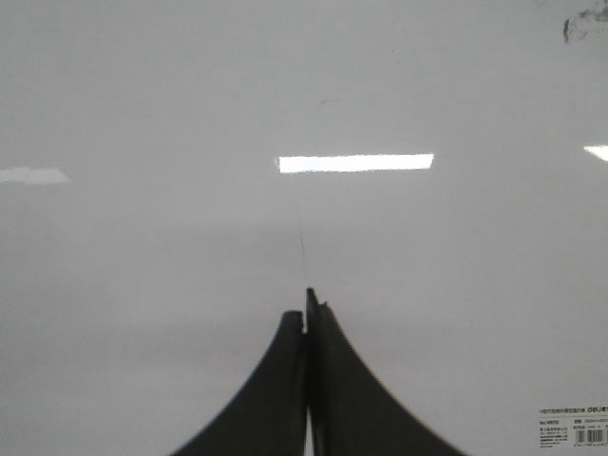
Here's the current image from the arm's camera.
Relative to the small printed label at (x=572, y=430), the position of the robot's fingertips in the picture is higher.
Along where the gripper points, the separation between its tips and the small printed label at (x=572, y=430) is 157 millimeters.
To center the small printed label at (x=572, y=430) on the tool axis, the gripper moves 184 millimeters to the right and 182 millimeters down.
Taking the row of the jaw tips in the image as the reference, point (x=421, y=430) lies below it.
